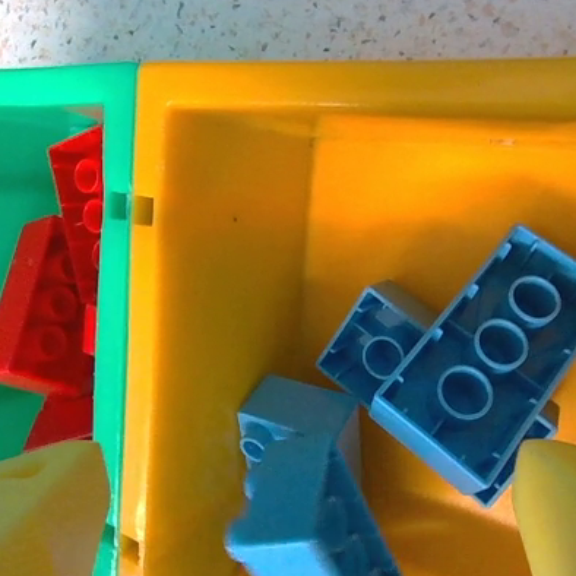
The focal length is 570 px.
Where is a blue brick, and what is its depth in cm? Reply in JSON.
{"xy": [306, 538], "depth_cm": 12.7}
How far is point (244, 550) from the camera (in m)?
0.13
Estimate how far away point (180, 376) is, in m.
0.15
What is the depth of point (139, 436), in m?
0.14
